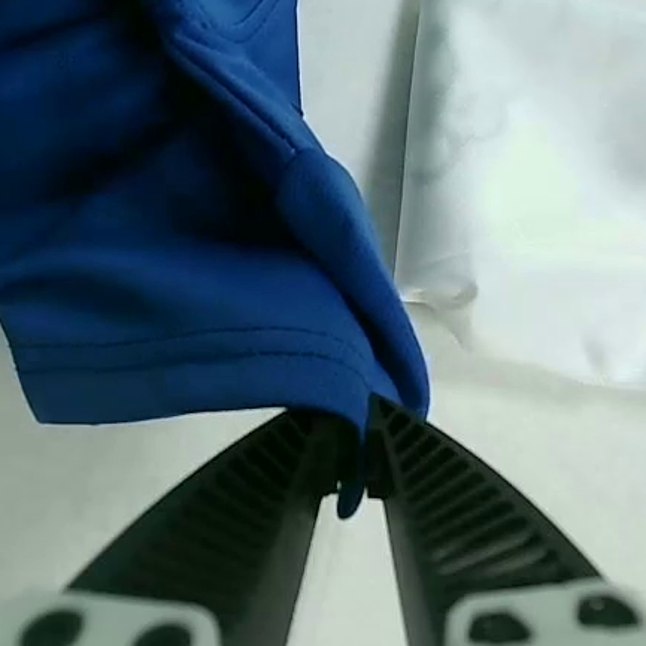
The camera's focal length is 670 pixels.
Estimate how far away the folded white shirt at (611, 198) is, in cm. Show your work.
Actual size ≈ 13.2 cm
Edge pixels: (589, 384), (634, 14)
Apparent size = sqrt((634 - 589)^2 + (384 - 14)^2) = 373 px
Depth = focal length * actual size / apparent size = 670 * 13.2 / 373 = 23.7 cm
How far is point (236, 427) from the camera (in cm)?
21.6
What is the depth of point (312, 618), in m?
0.22
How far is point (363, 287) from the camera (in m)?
0.15
